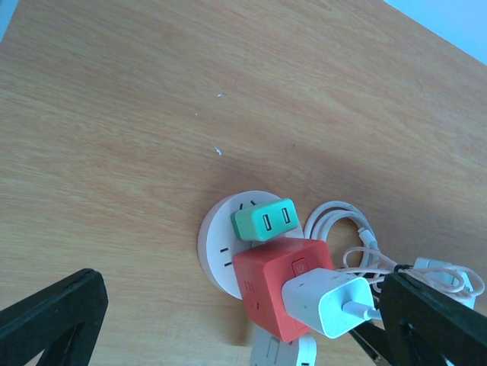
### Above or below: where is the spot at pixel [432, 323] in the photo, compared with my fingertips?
Below

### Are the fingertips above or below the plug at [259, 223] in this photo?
Below

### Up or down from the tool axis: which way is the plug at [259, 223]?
Down

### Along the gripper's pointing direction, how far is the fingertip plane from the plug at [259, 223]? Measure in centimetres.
12.0 cm

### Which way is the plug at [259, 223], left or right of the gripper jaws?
Right

